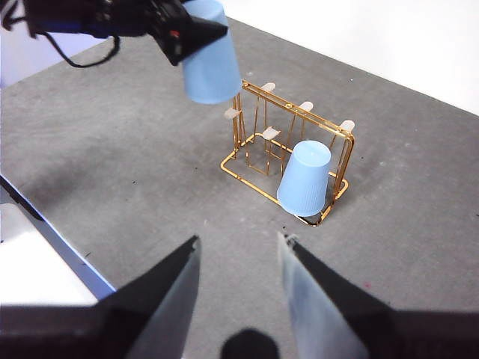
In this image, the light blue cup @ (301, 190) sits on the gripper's right.
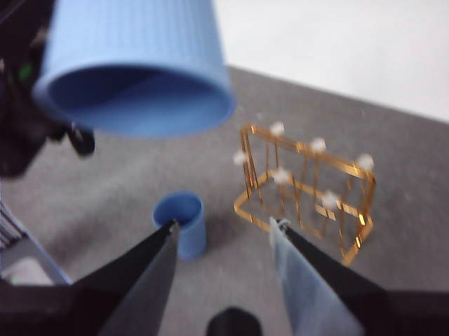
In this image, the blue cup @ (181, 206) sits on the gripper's left.
